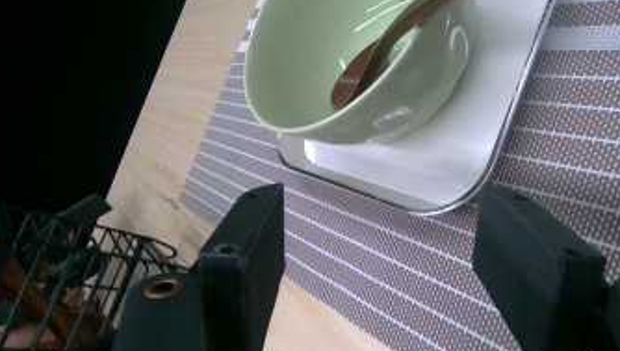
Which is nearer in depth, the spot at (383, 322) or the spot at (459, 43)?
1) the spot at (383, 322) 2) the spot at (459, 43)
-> 2
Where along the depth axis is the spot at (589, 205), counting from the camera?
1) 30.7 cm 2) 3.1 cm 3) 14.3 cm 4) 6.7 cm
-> 3
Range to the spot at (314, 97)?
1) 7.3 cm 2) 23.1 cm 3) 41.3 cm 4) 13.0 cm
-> 2
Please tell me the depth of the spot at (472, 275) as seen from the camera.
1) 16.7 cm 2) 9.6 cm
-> 1
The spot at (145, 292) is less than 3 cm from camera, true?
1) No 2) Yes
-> 1
